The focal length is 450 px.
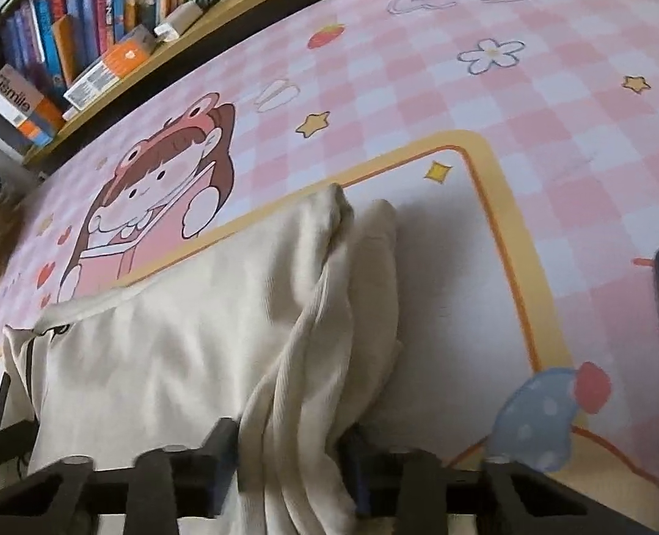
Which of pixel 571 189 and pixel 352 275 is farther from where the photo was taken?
pixel 571 189

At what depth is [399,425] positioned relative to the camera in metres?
0.15

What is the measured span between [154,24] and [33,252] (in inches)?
13.73

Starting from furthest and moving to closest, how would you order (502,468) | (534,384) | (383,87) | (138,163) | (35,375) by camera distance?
(138,163) → (383,87) → (35,375) → (534,384) → (502,468)

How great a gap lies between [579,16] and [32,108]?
671 millimetres

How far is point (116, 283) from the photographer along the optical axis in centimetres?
30.2

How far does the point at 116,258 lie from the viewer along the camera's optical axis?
0.33 metres

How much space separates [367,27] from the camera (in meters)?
0.34

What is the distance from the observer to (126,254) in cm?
31.9

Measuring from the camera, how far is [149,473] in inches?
2.93

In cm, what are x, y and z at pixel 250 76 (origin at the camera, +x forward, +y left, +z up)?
(39.1, 6.8, 17.7)

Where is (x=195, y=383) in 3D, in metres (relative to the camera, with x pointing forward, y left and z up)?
(0.159, 0.049, -0.042)

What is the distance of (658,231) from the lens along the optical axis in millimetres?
143

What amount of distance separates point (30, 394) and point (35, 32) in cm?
56.4

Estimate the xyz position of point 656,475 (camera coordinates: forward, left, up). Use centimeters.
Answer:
(10.2, -10.2, -5.8)

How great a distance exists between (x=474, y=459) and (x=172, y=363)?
118 mm

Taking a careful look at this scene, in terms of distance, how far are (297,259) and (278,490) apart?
77 mm

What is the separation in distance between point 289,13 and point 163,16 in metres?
0.18

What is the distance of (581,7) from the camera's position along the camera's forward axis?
0.771ft

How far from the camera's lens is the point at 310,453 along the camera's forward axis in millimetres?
113

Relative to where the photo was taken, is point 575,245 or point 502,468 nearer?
point 502,468

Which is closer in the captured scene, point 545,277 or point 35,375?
point 545,277

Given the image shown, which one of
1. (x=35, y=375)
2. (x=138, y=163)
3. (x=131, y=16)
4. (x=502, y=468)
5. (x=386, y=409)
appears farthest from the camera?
(x=131, y=16)
